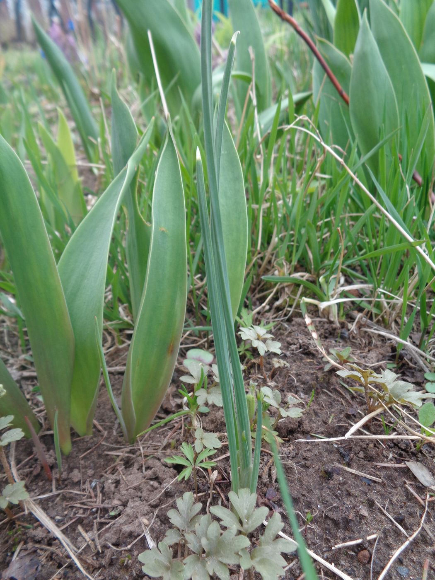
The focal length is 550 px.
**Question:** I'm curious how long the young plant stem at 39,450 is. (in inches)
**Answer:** My estimate is 1.6 in.

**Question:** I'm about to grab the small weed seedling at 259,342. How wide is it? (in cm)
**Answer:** I'd say 3.0 cm.

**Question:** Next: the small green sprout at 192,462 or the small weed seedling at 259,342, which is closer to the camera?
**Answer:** The small green sprout is in front.

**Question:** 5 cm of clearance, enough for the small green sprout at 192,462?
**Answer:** Yep.

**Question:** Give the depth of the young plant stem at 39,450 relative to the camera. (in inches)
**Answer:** Estimated at 12.6 in.

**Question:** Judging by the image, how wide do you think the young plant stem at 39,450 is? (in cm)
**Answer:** About 0.4 cm across.

